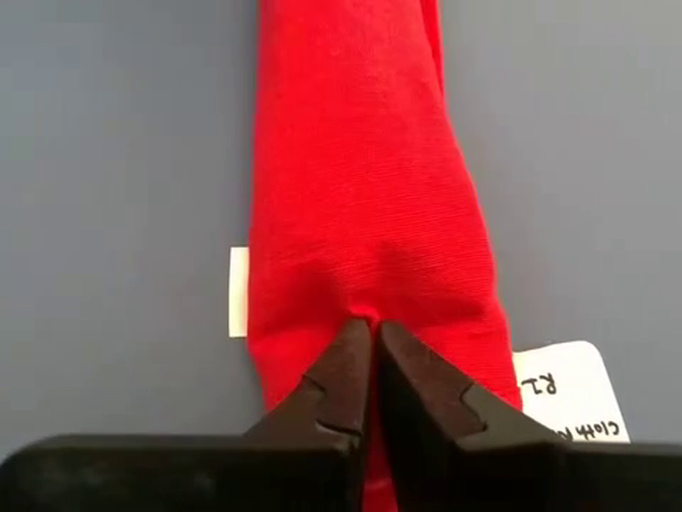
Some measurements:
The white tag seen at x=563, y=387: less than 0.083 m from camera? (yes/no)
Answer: No
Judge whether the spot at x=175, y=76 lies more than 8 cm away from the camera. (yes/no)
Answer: Yes
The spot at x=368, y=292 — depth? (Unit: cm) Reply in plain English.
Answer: From the viewpoint of this photo, the spot at x=368, y=292 is 11 cm away.
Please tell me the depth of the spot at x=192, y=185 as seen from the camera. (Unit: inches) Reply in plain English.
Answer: In this image, the depth of the spot at x=192, y=185 is roughly 5 in.
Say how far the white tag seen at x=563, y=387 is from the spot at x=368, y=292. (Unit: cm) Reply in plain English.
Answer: The white tag seen at x=563, y=387 and the spot at x=368, y=292 are 7 cm apart.
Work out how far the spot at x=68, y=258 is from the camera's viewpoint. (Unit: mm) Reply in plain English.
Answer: The spot at x=68, y=258 sits 121 mm from the camera.
